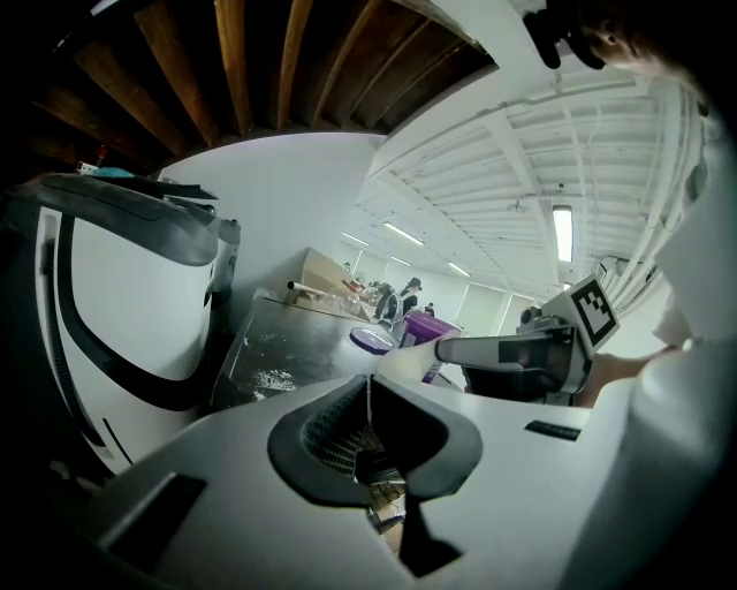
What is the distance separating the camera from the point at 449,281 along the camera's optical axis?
5445mm

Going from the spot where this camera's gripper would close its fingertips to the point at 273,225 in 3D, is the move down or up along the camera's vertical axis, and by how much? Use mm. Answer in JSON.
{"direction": "up", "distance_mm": 609}

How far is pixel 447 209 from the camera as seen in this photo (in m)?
2.66

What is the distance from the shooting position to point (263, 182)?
115.0 centimetres

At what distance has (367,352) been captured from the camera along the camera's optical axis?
0.52 metres

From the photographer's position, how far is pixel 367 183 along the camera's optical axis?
2740 mm

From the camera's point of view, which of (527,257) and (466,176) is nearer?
(466,176)

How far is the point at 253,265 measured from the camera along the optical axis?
4.333 ft

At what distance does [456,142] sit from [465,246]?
2.74m

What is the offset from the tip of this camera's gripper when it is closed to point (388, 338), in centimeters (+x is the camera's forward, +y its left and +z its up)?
(60.5, -7.9, -14.4)

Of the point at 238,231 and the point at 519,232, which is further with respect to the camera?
the point at 519,232

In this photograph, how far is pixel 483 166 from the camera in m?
1.44

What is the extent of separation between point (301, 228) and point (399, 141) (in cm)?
124.8

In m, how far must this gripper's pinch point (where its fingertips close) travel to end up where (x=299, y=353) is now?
0.31

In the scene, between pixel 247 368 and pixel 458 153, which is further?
pixel 458 153

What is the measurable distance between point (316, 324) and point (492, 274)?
5299 mm

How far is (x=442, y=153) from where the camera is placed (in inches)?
60.17

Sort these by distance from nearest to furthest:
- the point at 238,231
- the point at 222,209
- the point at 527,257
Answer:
the point at 238,231
the point at 222,209
the point at 527,257

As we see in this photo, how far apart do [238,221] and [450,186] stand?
250.1 cm

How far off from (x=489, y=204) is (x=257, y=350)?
2.90 metres

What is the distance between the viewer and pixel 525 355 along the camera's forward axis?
115 mm

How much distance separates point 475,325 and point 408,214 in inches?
154.53

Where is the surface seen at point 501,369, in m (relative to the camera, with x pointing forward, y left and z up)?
(0.124, -0.118, -0.069)

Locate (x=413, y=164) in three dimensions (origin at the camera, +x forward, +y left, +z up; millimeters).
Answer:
(1904, -591, 1633)

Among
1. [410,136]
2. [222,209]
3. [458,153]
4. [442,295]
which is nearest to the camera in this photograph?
[222,209]

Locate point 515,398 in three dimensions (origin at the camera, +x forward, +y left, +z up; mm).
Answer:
(134, -156, -113)

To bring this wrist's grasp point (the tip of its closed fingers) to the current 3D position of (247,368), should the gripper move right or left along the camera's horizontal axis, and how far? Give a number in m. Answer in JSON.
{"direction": "left", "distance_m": 0.212}
